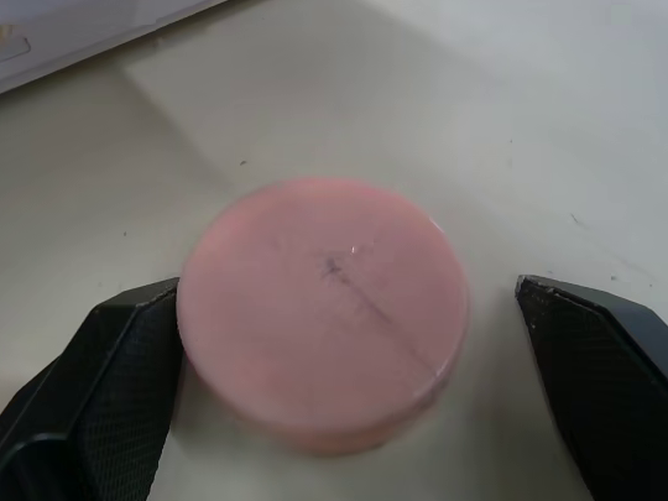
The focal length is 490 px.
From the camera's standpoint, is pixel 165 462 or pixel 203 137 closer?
pixel 165 462

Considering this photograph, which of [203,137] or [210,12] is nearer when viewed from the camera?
[203,137]

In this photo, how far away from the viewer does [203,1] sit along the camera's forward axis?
0.529ft

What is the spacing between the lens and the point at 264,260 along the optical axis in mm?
91

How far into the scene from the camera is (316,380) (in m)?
0.076

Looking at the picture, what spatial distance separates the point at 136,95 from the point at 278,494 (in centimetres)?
12.4

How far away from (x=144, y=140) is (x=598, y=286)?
12.3 centimetres

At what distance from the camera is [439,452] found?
8.5cm

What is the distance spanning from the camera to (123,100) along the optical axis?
5.82 inches

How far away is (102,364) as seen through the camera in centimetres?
6.6

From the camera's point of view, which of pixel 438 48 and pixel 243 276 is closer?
pixel 243 276

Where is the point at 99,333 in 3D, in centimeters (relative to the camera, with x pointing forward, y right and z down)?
(7.3, -3.6, 1.3)

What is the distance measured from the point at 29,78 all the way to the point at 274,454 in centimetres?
13.2

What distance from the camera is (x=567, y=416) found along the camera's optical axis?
0.284ft

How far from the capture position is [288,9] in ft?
0.585

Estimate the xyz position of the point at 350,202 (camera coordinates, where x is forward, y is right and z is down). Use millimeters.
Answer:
(97, 3, -10)

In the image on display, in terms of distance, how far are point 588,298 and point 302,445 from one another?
2.21 inches

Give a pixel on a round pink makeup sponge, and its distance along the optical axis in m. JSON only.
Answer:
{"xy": [321, 304], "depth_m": 0.086}
